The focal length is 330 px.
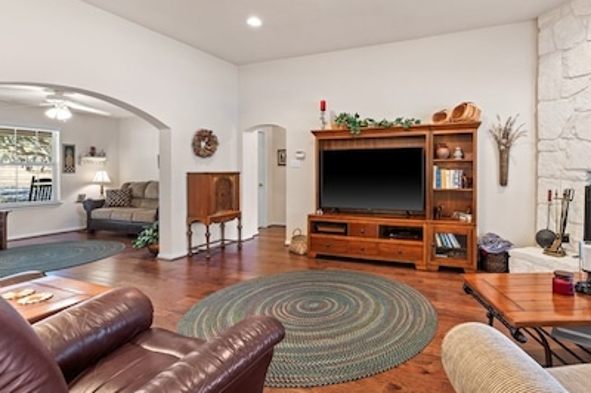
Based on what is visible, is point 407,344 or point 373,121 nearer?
point 407,344

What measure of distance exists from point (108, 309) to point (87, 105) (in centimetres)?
603

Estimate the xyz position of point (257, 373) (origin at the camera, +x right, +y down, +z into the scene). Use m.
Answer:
(-0.11, 0.61, 1.26)

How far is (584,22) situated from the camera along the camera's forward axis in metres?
2.51

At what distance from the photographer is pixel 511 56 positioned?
3.29 m

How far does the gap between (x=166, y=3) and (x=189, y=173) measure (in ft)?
6.74

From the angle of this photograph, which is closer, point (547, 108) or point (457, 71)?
point (547, 108)

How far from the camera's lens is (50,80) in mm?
3194

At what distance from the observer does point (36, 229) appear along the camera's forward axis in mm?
6731

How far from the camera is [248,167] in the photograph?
550cm

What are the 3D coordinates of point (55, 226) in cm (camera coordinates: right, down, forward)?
(-426, 48, 697)

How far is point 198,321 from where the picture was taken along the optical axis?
108 inches

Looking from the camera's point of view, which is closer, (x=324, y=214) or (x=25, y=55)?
(x=25, y=55)

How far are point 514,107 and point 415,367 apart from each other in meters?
3.07

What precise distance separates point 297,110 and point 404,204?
2.11m

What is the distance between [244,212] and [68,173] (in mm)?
3950

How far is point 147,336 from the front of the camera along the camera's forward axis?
166 centimetres

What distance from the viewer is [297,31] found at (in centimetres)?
377

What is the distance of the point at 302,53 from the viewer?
15.0ft

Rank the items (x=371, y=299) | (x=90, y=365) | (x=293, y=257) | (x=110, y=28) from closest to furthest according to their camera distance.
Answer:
1. (x=90, y=365)
2. (x=371, y=299)
3. (x=110, y=28)
4. (x=293, y=257)

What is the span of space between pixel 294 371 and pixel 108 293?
1080mm

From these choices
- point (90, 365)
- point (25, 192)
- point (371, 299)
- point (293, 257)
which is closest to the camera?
point (90, 365)

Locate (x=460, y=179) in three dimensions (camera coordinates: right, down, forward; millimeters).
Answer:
(1974, -208, 3565)
